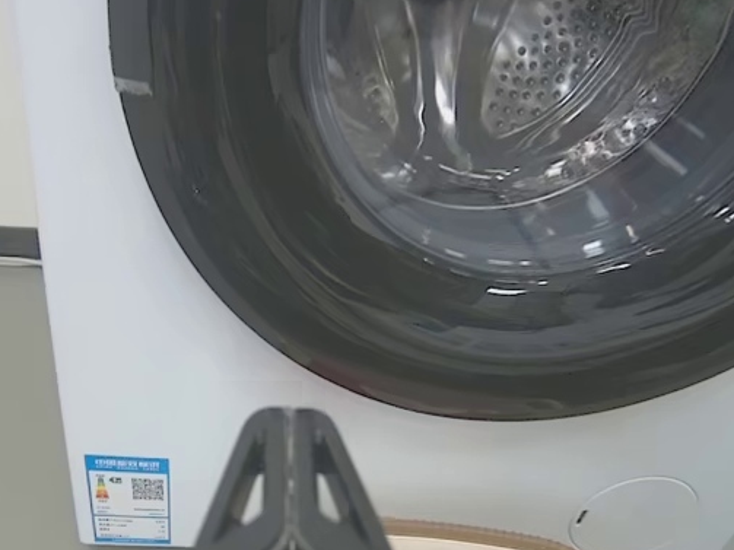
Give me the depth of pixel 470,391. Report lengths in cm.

Around 48.2 centimetres.

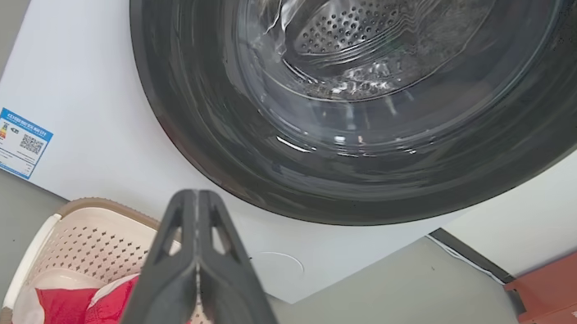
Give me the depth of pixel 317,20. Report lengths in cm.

Around 43.2 centimetres.

